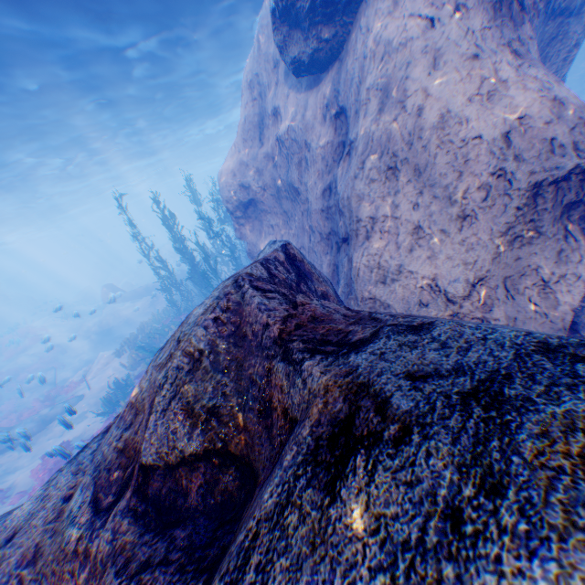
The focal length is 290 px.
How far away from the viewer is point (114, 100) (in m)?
15.0

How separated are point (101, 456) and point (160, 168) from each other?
4311 cm

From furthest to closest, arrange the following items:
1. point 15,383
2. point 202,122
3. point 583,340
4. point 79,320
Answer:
1. point 79,320
2. point 202,122
3. point 15,383
4. point 583,340

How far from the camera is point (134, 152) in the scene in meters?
26.0

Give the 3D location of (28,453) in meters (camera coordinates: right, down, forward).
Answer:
(-11.58, 7.08, 12.84)

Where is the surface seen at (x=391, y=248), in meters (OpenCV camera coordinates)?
(1.69, -0.75, 4.98)

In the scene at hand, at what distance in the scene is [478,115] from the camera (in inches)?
166

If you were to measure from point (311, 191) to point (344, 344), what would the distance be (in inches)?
255

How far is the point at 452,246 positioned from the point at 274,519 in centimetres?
441

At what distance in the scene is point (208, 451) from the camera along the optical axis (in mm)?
2301

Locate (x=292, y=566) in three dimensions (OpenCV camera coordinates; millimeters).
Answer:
(2, 1025, 1095)

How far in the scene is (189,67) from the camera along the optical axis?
49.1 feet

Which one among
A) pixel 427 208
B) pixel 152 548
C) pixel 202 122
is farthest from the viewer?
pixel 202 122

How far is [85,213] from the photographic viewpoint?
49875mm

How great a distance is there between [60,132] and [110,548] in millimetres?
20929

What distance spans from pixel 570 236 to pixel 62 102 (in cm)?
1866

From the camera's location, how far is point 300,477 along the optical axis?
1359 millimetres

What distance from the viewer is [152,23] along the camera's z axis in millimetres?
10570

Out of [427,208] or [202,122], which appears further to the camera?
[202,122]

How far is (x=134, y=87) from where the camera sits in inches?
575

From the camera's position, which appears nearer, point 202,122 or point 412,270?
point 412,270

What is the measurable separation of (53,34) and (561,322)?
1500 cm

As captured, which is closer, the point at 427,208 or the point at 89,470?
the point at 89,470
